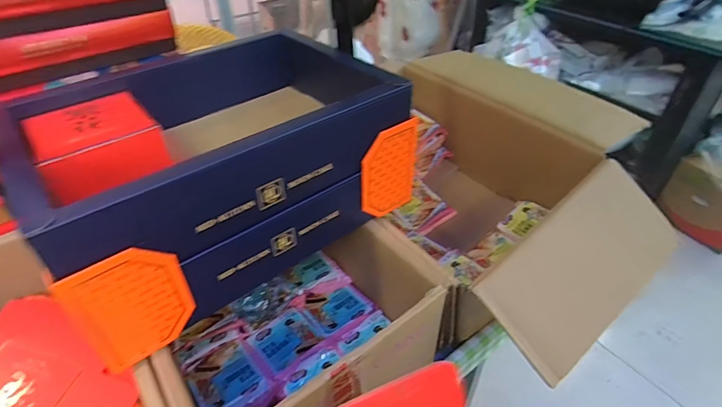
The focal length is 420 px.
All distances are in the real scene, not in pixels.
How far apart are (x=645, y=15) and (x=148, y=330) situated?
6.129 feet

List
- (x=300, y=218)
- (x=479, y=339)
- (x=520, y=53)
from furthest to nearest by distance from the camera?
(x=520, y=53)
(x=479, y=339)
(x=300, y=218)

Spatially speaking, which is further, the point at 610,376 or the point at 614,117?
the point at 610,376

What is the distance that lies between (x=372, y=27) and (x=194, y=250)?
176.7cm

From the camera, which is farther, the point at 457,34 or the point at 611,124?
the point at 457,34

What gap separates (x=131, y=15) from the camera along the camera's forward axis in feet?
1.732

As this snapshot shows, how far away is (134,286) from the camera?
34.0cm

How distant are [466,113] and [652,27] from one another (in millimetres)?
1310

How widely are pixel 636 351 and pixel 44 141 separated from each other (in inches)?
65.62

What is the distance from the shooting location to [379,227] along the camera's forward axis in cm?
51.5

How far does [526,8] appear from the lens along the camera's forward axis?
5.406ft

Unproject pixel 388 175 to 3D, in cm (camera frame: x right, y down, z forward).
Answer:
(3.3, -3.3, 49.3)

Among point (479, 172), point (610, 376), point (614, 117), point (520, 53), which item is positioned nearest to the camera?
point (614, 117)

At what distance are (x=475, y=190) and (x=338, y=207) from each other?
1.308ft

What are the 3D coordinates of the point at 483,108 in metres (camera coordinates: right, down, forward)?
(0.190, -0.147, 0.650)

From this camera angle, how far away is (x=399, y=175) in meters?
0.507

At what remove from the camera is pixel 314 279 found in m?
0.632

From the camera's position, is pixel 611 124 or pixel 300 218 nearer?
pixel 300 218

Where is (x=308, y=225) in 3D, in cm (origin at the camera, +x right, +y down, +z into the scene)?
(-5.6, 2.3, 45.1)

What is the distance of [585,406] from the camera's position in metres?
1.197

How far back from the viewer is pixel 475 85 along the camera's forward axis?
846 millimetres

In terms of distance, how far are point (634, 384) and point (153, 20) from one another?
55.77 inches

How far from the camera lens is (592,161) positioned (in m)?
0.538
